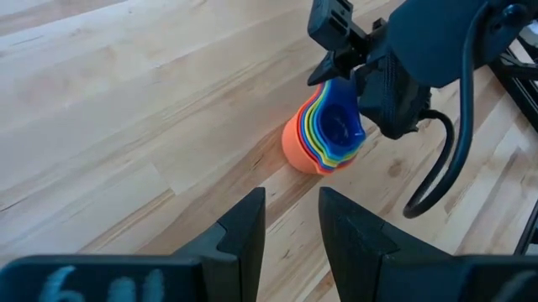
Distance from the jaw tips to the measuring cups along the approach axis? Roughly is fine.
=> For the fingertips to be even with the measuring cups, the arm must advance 177mm.
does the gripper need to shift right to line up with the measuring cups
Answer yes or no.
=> yes
